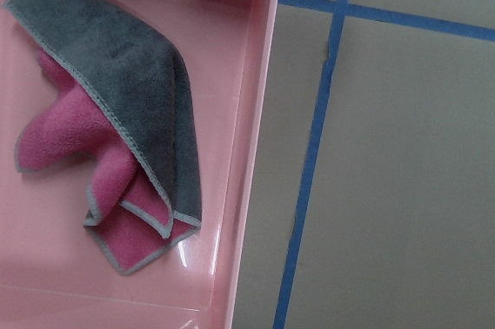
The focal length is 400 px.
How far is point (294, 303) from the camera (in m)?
0.37
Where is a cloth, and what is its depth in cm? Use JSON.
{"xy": [117, 79], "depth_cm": 30.1}
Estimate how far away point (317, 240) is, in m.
0.36
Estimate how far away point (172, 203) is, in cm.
31.9
